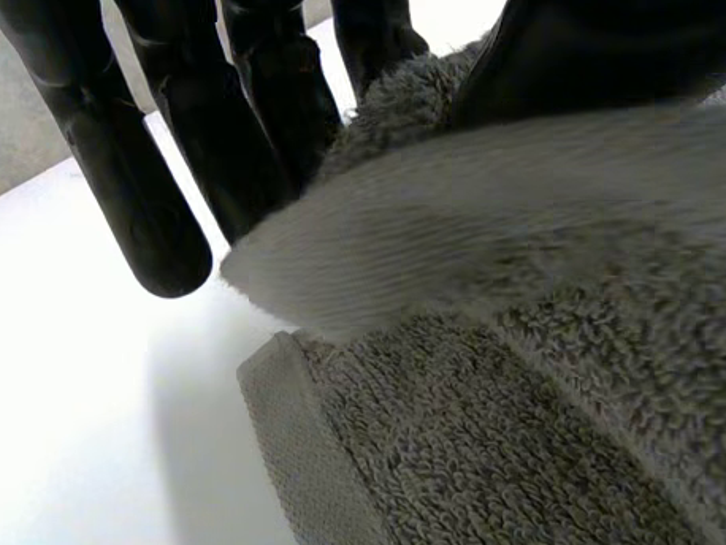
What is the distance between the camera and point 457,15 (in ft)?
1.416

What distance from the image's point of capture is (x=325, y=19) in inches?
21.40

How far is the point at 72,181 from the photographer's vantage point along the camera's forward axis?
0.471m

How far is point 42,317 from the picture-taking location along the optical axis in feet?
1.072

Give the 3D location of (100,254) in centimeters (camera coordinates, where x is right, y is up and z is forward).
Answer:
(-15.3, 1.1, 35.9)

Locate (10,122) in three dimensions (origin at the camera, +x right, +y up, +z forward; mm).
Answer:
(-285, 121, 495)

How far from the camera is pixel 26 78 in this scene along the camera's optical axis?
48.6cm

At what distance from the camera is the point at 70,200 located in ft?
1.457

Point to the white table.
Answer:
(35, 450)

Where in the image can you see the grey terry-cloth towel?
(557, 450)

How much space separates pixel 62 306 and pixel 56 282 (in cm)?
3.2

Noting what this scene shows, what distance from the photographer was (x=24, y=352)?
0.305 m

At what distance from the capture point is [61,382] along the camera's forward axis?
275mm
